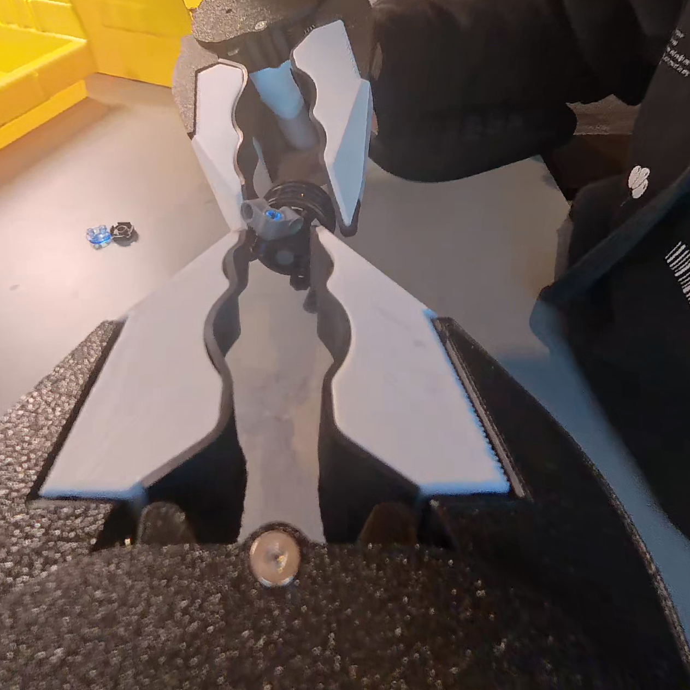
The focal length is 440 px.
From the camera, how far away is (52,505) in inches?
2.39

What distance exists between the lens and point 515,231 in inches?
11.88

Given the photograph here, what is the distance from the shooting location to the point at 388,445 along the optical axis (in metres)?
0.074

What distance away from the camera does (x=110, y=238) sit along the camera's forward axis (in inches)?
10.53

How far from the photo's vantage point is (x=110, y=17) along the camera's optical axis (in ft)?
1.075

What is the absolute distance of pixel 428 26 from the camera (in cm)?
28.2

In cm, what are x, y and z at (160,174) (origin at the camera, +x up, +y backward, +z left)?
(13.2, -30.8, 14.3)

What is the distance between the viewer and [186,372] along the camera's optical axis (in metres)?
0.081

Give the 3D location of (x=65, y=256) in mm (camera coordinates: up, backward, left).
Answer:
(58, -258, 180)

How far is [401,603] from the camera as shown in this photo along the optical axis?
54 mm

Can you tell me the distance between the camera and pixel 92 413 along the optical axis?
72 millimetres

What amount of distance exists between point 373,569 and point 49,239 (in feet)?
0.997

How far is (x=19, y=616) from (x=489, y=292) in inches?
10.26

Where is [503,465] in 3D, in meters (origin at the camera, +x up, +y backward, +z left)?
(-0.017, -0.074, -0.023)

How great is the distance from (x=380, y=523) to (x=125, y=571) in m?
0.032
